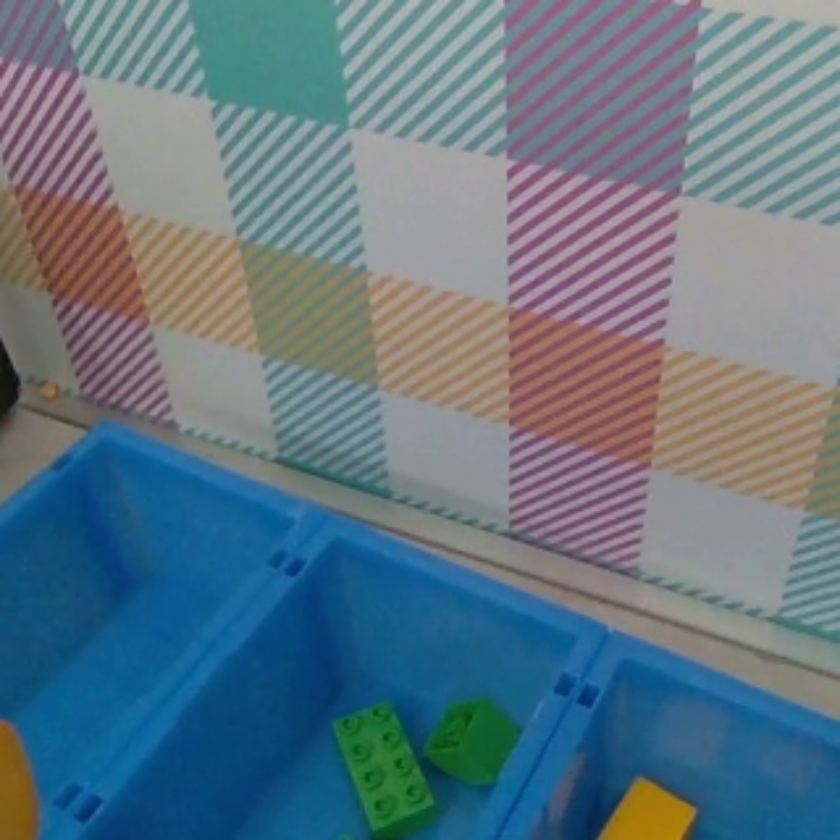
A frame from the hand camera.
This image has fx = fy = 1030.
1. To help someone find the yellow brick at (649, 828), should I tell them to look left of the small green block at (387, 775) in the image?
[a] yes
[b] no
[b]
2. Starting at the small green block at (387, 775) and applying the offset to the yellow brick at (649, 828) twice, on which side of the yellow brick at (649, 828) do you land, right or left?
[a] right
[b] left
[a]
